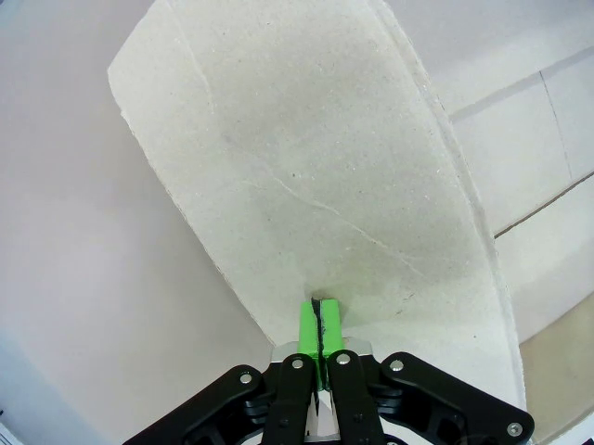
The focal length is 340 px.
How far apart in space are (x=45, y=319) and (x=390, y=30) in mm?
366

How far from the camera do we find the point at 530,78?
177 millimetres

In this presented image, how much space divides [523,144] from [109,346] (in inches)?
15.09

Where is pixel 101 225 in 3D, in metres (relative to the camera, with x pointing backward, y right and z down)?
(-0.226, -0.147, -0.001)

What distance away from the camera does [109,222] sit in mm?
225

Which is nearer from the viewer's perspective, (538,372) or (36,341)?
(538,372)

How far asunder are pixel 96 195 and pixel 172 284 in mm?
88

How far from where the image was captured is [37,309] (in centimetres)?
26.0

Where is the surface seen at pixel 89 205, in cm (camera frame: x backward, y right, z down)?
(-22.1, -15.6, -1.6)

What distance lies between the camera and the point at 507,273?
8.86 inches

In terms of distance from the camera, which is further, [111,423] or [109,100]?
[111,423]

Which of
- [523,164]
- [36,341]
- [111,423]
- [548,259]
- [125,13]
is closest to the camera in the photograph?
[125,13]

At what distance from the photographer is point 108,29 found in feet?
0.583

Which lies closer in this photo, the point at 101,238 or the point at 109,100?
the point at 109,100

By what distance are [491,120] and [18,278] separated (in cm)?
42.9

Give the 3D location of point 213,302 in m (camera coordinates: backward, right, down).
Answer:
(-0.243, -0.061, 0.057)

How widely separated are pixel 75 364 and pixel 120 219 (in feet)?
0.635

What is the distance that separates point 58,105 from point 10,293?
0.697ft

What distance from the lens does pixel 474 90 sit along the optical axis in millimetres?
183

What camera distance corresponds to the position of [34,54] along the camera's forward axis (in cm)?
18.1

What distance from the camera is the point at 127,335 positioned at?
26.0 cm

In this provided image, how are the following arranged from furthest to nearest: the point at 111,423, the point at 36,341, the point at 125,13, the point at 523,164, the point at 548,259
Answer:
1. the point at 111,423
2. the point at 36,341
3. the point at 548,259
4. the point at 523,164
5. the point at 125,13

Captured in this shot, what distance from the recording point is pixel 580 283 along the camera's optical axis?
22.7 cm
